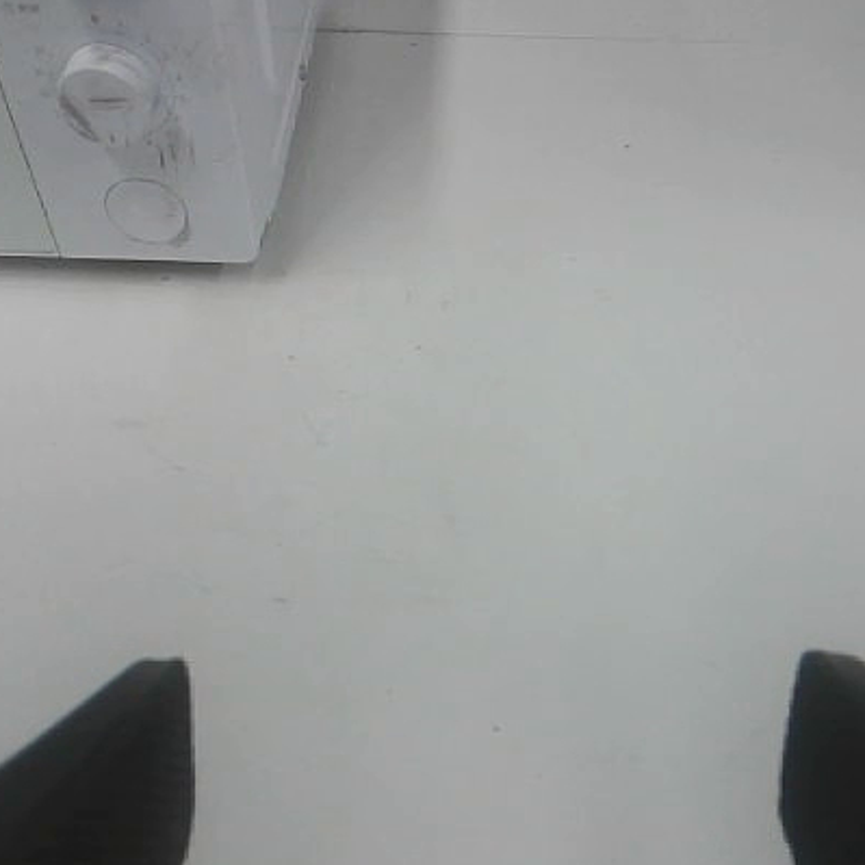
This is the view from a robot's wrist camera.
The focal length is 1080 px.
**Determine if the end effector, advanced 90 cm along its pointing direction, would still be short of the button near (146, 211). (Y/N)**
N.

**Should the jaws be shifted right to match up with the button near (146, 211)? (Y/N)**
N.

